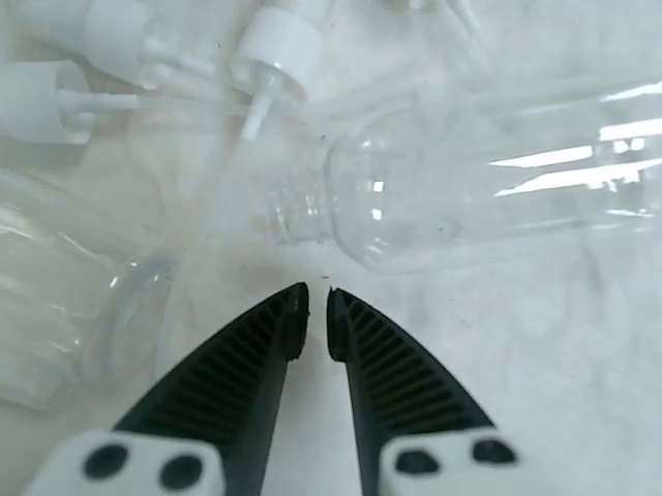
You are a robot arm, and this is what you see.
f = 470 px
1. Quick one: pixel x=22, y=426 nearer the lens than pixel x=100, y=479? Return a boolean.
False
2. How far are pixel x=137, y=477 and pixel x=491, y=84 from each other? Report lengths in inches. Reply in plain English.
Somewhere around 5.6 inches.
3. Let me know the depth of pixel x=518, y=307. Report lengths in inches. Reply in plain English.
It's about 5.7 inches away.
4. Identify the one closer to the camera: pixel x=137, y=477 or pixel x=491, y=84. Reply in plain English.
Pixel x=137, y=477 is closer to the camera.
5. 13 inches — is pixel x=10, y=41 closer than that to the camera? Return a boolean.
True
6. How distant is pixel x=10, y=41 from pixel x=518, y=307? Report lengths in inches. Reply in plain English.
They're about 7.3 inches apart.
